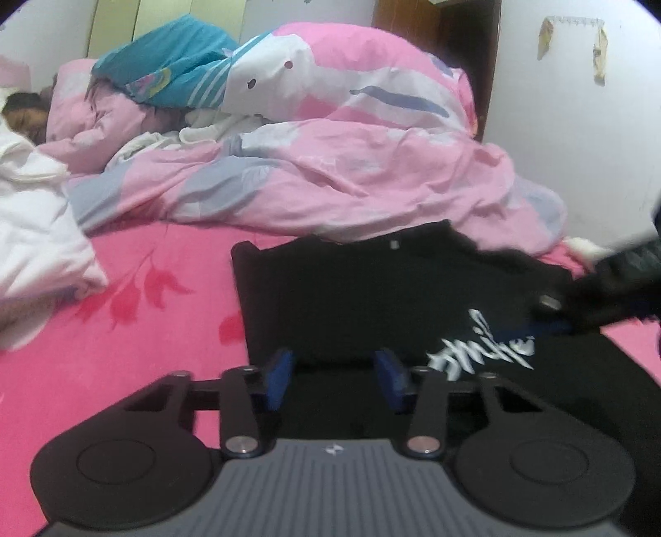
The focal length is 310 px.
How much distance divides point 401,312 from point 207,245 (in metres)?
0.260

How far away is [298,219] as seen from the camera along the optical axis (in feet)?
1.390

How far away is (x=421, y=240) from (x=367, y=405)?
11.76 inches

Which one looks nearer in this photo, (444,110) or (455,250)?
(455,250)

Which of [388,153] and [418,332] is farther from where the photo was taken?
[388,153]

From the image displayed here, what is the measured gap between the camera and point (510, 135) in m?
1.631

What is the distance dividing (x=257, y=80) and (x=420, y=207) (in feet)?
1.454

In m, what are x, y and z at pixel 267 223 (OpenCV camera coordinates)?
(-0.091, -0.082, 0.424)

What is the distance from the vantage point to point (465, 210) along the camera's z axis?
484 millimetres

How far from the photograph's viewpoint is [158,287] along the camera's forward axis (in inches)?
11.60

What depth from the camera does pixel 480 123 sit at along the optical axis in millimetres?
1868

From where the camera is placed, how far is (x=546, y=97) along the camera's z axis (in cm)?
127.2

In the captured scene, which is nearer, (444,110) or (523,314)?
(523,314)

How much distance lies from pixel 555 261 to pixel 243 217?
2.035 ft

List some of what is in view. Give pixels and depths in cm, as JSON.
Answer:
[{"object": "teal pillow", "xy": [173, 62], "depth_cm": 50.1}, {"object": "black shirt", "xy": [371, 297], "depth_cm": 31.9}, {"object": "pink bed sheet", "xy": [124, 350], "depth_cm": 21.1}, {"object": "white wall", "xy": [578, 145], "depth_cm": 115.6}]

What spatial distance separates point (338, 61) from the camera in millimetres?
584

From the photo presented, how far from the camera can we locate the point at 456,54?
6.263ft

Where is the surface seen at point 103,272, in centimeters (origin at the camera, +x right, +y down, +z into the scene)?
(-27.6, -1.2, 30.0)
